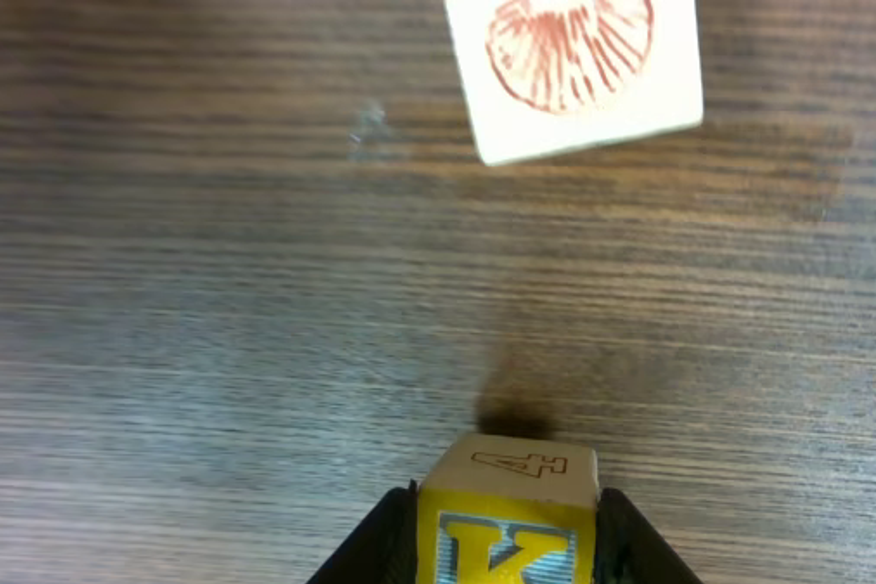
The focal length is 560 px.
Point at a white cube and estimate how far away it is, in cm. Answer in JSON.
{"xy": [579, 68], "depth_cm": 7.2}
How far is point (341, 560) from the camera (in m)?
0.068
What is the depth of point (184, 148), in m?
0.110
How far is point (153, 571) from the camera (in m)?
0.152
